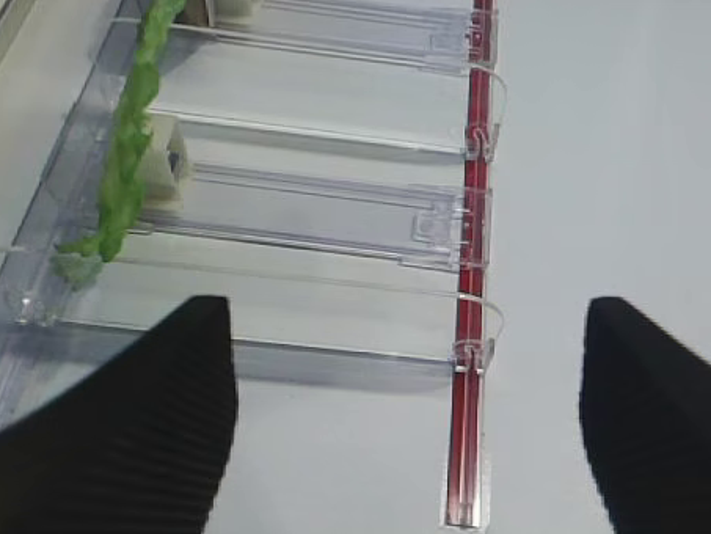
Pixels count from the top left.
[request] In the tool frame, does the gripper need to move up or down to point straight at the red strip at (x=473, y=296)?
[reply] Down.
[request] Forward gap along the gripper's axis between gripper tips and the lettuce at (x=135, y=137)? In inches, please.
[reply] 4.3 inches.
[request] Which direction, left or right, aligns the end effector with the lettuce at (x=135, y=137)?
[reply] Left.
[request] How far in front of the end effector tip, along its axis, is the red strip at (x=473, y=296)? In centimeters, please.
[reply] 16.9 centimeters.
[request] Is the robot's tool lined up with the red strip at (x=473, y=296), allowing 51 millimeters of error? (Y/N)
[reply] N.
